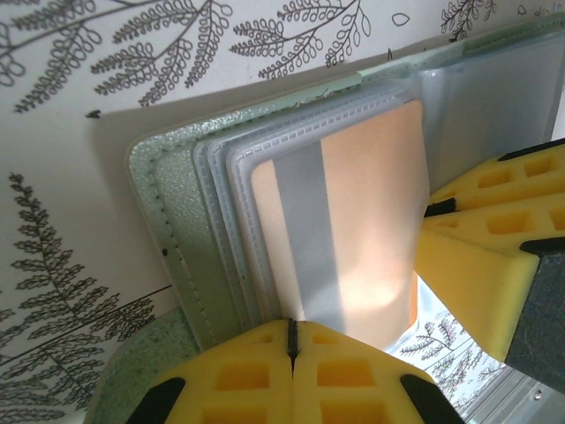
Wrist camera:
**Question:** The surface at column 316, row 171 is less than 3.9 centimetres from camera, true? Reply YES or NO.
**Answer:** NO

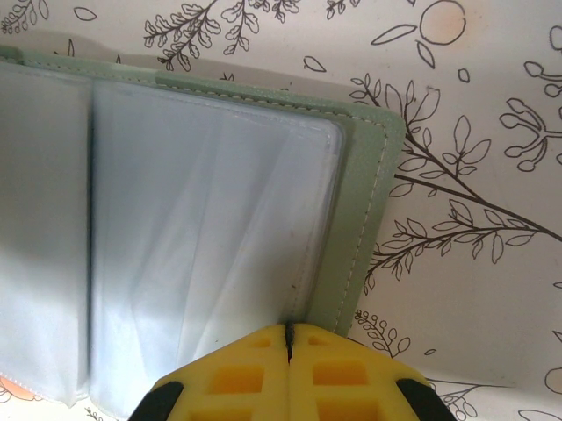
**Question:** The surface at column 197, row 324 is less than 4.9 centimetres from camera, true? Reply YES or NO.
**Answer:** NO

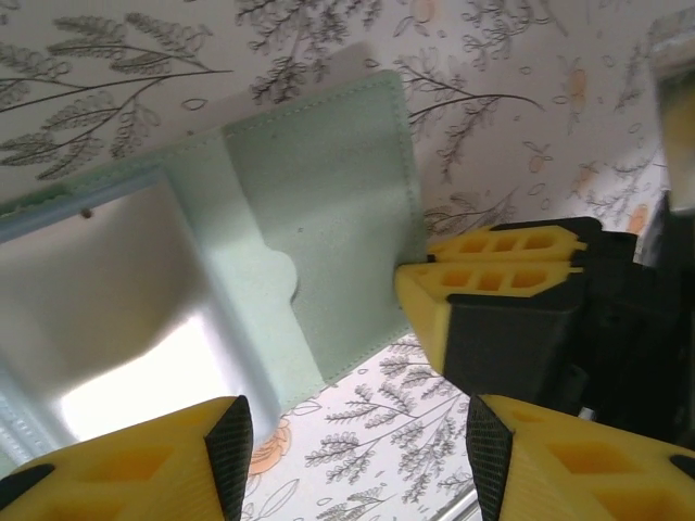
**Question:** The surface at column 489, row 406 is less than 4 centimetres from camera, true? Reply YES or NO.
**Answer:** NO

